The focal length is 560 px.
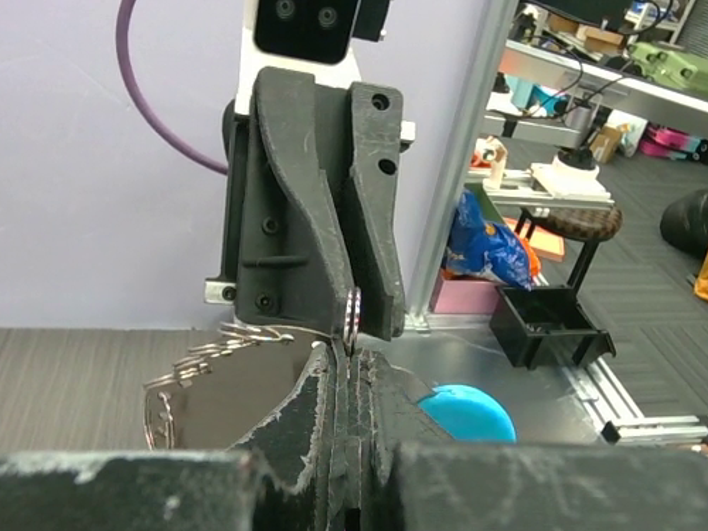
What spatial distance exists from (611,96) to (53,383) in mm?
887

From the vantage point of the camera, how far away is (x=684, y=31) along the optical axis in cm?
441.4

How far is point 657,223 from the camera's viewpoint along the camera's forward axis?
349.1cm

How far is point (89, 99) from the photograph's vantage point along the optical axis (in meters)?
0.660

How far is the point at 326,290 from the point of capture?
6.34 inches

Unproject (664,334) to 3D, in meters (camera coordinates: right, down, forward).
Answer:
(1.398, 0.312, 2.446)

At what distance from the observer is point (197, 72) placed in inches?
26.08

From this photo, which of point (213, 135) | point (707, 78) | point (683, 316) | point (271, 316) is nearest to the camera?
point (271, 316)

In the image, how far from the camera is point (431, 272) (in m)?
0.878

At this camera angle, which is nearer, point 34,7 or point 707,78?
point 34,7

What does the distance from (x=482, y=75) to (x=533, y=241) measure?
2323 millimetres

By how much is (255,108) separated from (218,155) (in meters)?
0.536

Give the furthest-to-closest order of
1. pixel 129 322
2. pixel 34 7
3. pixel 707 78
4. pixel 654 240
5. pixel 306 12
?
pixel 707 78 → pixel 654 240 → pixel 129 322 → pixel 34 7 → pixel 306 12

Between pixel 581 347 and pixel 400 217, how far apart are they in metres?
0.345

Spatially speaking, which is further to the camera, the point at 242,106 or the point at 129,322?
the point at 129,322

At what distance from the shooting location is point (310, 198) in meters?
0.181

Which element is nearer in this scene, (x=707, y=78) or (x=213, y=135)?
(x=213, y=135)

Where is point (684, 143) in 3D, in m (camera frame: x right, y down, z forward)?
(2.727, -1.002, 4.557)

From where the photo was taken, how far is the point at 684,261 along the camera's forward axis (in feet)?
10.155

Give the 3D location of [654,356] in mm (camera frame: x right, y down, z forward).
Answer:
(1274, 384, 2300)

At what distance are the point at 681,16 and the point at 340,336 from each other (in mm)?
5357

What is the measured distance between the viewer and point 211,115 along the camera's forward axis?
693 mm

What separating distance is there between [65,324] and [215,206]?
29.5 centimetres
